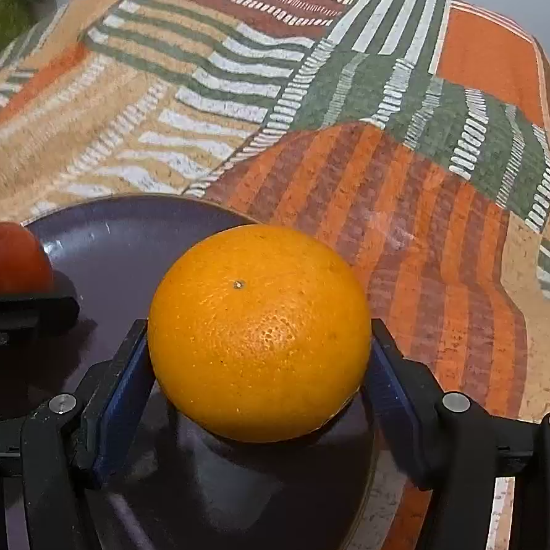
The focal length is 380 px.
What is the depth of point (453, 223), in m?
0.20
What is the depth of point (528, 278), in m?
0.19
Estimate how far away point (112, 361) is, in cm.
8.8
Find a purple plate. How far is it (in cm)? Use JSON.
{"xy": [212, 533], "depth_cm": 9.1}
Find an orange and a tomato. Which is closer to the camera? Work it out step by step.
Orange: at (261, 329), depth ≈ 8.4 cm
Tomato: at (0, 259), depth ≈ 11.4 cm
Compare the depths: 8.4 < 11.4
Answer: orange
